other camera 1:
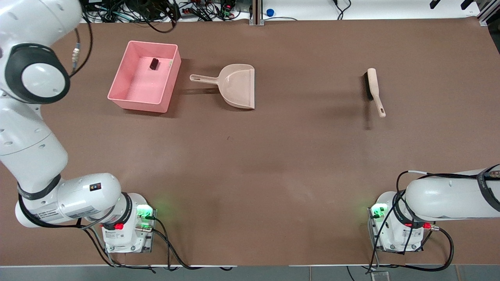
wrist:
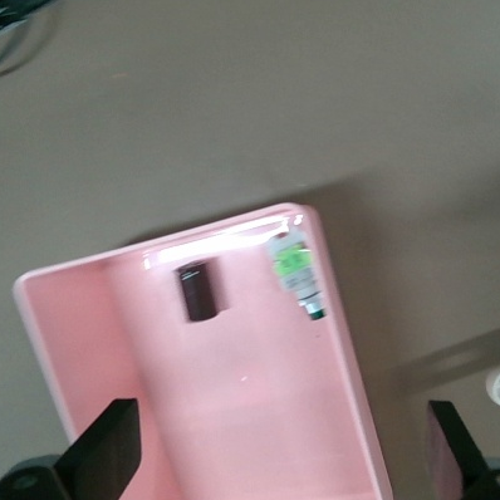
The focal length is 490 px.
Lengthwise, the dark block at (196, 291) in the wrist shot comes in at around 5.4 centimeters.
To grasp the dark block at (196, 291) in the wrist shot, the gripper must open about 2.8 centimeters.
